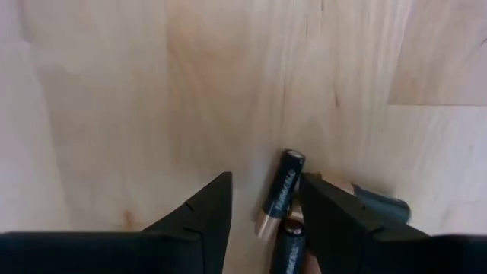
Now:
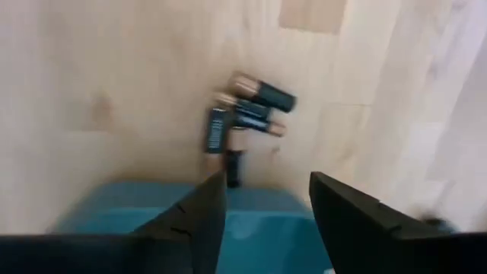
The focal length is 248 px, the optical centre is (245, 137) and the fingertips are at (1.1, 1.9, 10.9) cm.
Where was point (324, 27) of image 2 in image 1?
[460, 99]
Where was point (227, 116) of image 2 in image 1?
[301, 237]
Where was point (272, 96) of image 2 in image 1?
[378, 208]
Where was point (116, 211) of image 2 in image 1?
out of view
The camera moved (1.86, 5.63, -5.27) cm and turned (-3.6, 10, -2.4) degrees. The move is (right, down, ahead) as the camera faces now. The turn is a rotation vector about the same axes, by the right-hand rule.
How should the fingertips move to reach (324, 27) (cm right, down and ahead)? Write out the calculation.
In image 1: (460, 99)
Lens distortion: small
With the camera's turn undone = (460, 99) rotated by (3.6, -10, 2.4) degrees = (397, 96)
Disparity in x = 397 - 324 = 73 px
Pixels from centre = 397 - 245 = 152 px
Depth = (focal length * move right - pixels from centre * move ahead) / disparity = (248 * 1.86 - 152 * (-5.27)) / 73 = (461.28 - (-801.04)) / 73 = 1262.32 / 73 = 17.3 cm
Right of the camera ≈ 5.6 cm
Down from the camera ≈ -7.8 cm
Offset = (right, down, depth) - fingertips = (5.6, -7.8, 17.3) - (1.1, 1.9, 10.9) = (4.5, -9.7, 6.4) cm
Between the fingers? no
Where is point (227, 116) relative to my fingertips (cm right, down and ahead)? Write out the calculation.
In image 1: (301, 237)
Lens distortion: small
With the camera's turn undone = (301, 237) rotated by (3.6, -10, 2.4) degrees = (252, 219)
Disparity in y = 219 - 116 = 103 px
Pixels from centre = 219 - 137 = 82 px
Depth = (focal length * move down - pixels from centre * move ahead) / disparity = (248 * 5.63 - 82 * (-5.27)) / 103 = (1396.24 - (-432.14)) / 103 = 1828.38 / 103 = 17.8 cm
Right of the camera = (x - centre x) * depth / focal length = (227 - 245) * 17.8 / 248 = -1.3 cm
Down from the camera = (y - centre y) * depth / focal length = (116 - 137) * 17.8 / 248 = -1.5 cm
Offset = (right, down, depth) - fingertips = (-1.3, -1.5, 17.8) - (1.1, 1.9, 10.9) = (-2.4, -3.4, 6.9) cm
Between the fingers? no
